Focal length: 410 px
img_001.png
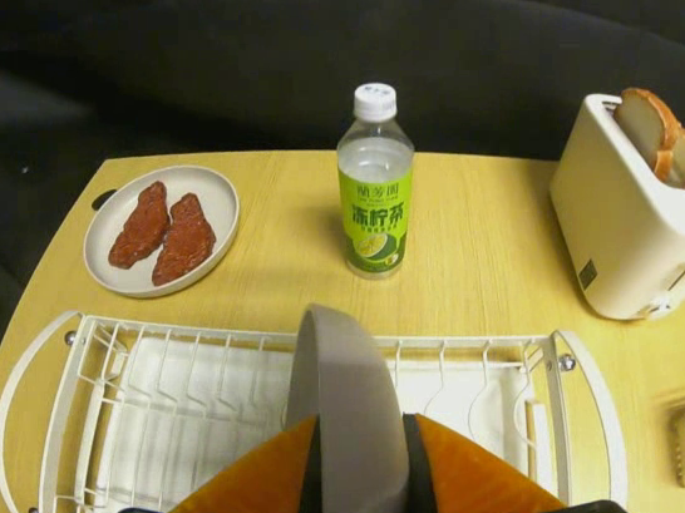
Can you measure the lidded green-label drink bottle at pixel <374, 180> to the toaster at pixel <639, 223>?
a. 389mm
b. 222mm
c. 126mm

b. 222mm

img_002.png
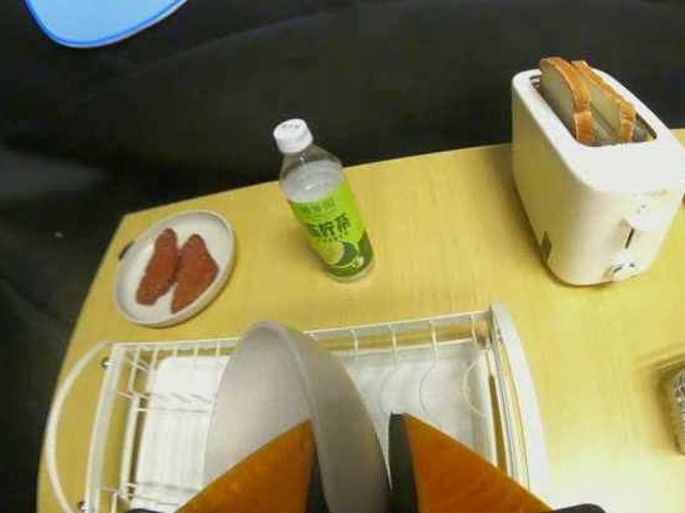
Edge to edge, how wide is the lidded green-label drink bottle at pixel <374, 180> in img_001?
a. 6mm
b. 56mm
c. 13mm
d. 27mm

b. 56mm

